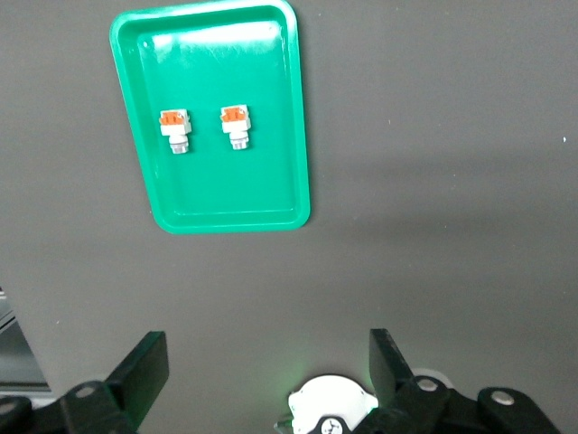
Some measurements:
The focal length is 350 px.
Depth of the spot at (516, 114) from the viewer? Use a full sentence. The spot at (516, 114) is at a depth of 19.4 inches.
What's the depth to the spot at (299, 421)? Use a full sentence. In camera coordinates, the spot at (299, 421) has a depth of 26.6 inches.
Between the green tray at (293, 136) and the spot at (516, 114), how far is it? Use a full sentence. Going straight from the spot at (516, 114) to the green tray at (293, 136) covers 12.6 inches.
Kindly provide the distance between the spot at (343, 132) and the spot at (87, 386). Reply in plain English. Straight-line distance, the spot at (343, 132) to the spot at (87, 386): 19.0 inches.
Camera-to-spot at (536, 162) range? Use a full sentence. The distance between the lens and the spot at (536, 162) is 20.3 inches.
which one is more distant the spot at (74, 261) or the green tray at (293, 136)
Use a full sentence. Between the green tray at (293, 136) and the spot at (74, 261), the one that lies farther from the camera is the spot at (74, 261).
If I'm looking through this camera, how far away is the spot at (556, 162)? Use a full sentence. From where the picture was taken, the spot at (556, 162) is about 20.2 inches away.
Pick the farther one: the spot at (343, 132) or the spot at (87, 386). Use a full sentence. Of the two, the spot at (343, 132) and the spot at (87, 386), the farther is the spot at (343, 132).
